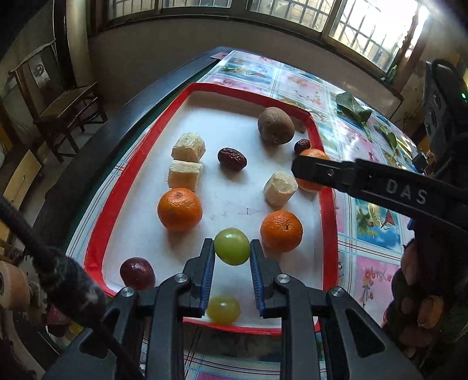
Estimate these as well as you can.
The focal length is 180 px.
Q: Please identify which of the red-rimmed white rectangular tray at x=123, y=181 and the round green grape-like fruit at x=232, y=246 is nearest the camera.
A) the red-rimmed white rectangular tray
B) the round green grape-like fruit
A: B)
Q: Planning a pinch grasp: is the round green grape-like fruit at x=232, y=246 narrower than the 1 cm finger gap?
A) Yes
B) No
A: B)
